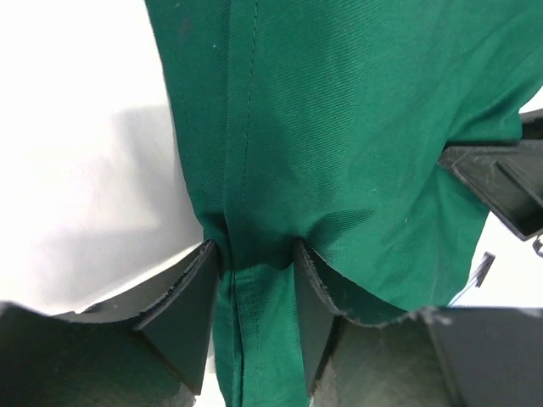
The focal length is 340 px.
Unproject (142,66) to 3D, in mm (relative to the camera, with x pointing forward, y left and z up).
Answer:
(106, 40, 45)

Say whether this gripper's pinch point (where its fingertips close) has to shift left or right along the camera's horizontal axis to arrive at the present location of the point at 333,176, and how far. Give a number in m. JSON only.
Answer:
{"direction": "right", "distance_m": 0.031}

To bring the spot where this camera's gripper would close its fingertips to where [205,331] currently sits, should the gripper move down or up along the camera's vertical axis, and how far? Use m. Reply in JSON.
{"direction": "down", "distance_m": 0.024}

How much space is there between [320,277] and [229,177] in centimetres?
5.1

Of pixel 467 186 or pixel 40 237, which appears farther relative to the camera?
pixel 467 186

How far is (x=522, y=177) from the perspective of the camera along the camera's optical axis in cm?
21.2

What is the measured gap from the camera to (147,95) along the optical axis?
0.110 metres

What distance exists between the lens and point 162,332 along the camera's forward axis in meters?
0.068

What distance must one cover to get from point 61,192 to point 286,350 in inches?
5.26

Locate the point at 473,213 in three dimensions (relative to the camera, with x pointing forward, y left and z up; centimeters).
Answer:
(24.8, -15.3, -0.4)

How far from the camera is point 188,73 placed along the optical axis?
0.365ft

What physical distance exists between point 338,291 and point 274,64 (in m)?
0.074

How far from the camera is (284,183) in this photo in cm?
13.1

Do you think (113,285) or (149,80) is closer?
(149,80)

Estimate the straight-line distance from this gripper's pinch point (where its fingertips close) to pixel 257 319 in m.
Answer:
0.035

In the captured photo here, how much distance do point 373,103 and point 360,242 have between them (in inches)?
2.97

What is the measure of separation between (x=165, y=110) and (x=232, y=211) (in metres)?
0.044

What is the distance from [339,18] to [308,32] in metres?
0.011

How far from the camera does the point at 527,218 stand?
221 mm

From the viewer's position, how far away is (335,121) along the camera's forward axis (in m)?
0.123

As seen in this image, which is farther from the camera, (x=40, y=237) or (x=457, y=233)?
(x=457, y=233)

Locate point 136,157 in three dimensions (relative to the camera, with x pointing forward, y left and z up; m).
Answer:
(0.117, 0.047, 0.018)

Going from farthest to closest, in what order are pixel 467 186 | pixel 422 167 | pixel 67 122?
pixel 467 186
pixel 422 167
pixel 67 122

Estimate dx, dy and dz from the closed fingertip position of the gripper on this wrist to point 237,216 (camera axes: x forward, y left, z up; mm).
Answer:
(-17, 8, 13)

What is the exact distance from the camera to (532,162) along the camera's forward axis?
206 millimetres

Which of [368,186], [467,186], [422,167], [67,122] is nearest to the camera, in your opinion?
[67,122]

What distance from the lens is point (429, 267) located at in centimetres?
24.2
